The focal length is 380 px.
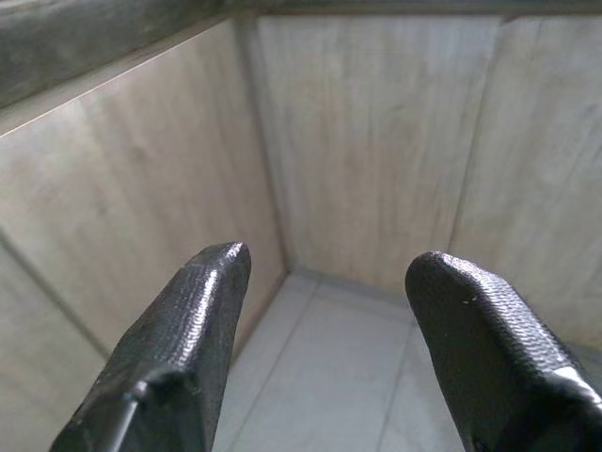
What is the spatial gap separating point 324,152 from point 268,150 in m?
0.137

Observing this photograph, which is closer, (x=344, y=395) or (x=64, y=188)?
(x=64, y=188)

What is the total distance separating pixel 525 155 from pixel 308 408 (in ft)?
2.135

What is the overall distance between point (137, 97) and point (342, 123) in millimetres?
371

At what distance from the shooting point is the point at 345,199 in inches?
33.76

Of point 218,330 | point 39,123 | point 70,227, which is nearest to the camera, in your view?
point 218,330

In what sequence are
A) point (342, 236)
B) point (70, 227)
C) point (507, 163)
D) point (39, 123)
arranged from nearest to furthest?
point (39, 123) < point (70, 227) < point (507, 163) < point (342, 236)

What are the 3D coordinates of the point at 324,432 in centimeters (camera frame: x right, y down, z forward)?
(3.9, 41.8, 79.7)

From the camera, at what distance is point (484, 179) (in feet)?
2.253

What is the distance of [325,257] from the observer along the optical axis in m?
1.022

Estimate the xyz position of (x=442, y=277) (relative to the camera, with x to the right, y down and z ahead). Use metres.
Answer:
(0.031, 0.010, 0.086)

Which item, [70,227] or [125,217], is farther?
[125,217]

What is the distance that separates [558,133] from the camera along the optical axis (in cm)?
58.4

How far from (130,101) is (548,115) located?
23.57 inches

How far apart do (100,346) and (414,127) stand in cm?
61.4

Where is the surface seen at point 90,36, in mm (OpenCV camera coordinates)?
(-247, -223, 435)

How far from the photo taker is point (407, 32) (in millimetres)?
576

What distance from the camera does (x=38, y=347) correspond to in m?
0.474

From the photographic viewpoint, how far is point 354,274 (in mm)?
1027

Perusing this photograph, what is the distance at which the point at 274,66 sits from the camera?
0.711 meters

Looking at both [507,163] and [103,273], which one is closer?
[103,273]

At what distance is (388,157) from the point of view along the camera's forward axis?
74.2 centimetres

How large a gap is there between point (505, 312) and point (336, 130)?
71.4 cm
